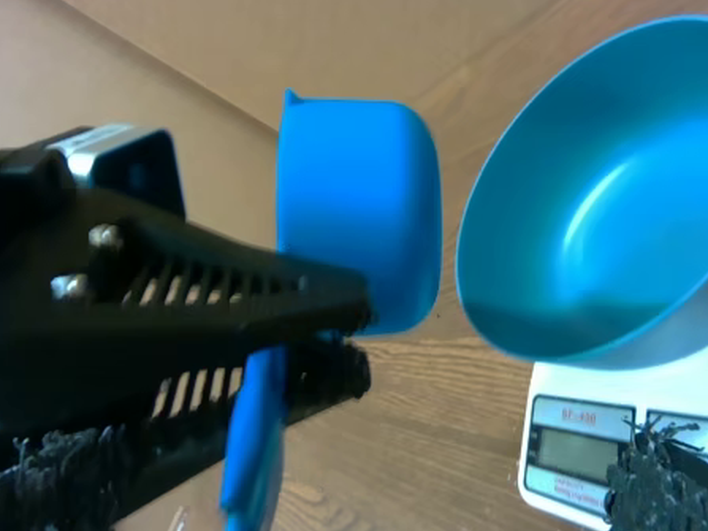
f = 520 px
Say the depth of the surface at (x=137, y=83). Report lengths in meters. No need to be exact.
0.89 m
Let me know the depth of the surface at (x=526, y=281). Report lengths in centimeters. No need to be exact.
30 cm
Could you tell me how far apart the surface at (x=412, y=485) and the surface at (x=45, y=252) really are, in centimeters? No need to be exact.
36 cm
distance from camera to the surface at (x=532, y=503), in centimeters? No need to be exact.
29 cm
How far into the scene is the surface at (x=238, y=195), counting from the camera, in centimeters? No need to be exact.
100 cm
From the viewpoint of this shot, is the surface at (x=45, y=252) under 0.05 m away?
no
